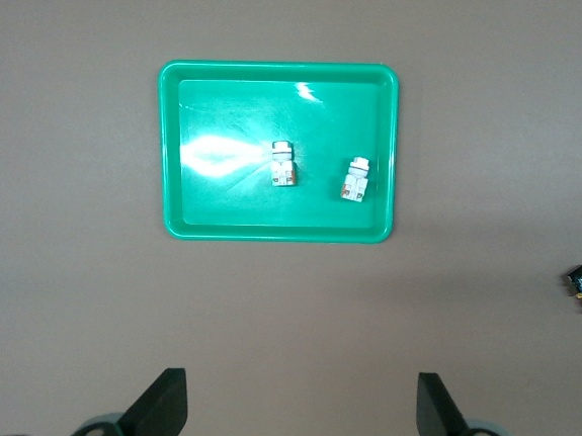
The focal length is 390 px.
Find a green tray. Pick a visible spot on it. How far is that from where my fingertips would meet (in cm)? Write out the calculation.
Where the fingertips would meet: pixel (302, 395), depth ~ 16.4 cm
Green tray: pixel (213, 219), depth ~ 60.1 cm
Ahead = object depth - fingertip depth = 60.1 - 16.4 = 43.7 cm
Right of the fingertips ~ -16.4 cm
Down from the fingertips ~ -10.5 cm
Straight-line distance = sqrt(ahead**2 + right**2 + down**2) = sqrt(43.7**2 + (-16.4)**2 + (-10.5)**2) = 47.8 cm
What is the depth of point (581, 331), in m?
0.637
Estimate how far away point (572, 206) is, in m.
0.603
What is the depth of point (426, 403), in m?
0.137
